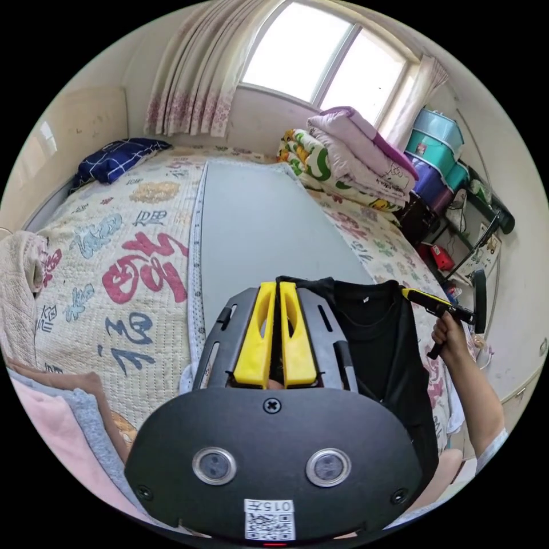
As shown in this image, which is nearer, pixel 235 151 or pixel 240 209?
pixel 240 209

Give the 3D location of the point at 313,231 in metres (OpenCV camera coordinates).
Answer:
(0.123, -0.157, 0.497)

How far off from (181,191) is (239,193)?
0.671 ft

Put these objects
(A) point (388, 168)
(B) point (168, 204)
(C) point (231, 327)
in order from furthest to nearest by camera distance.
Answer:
(A) point (388, 168), (B) point (168, 204), (C) point (231, 327)

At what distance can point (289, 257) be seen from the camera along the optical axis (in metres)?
0.38

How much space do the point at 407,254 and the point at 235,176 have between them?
1031 millimetres

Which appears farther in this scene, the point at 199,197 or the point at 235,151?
the point at 235,151

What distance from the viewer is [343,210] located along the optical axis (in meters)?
0.79

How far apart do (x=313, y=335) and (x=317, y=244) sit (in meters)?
0.41

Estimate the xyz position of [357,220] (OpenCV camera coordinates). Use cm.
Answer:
(43.9, -31.7, 76.1)

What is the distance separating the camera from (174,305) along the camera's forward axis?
24.3 centimetres

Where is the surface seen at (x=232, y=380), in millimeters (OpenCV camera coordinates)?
(-19, 44, 61)

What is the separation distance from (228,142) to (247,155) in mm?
219

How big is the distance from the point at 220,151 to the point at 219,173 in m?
0.62

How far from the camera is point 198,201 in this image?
0.42 m

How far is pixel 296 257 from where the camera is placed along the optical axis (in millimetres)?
387

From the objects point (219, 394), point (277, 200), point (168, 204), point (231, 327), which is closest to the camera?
point (219, 394)

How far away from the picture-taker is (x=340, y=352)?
0.07 metres

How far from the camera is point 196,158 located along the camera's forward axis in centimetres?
72.3

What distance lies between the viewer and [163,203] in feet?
1.25

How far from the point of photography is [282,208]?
0.53 meters

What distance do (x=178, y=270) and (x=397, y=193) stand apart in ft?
4.31

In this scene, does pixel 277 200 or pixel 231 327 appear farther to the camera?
pixel 277 200
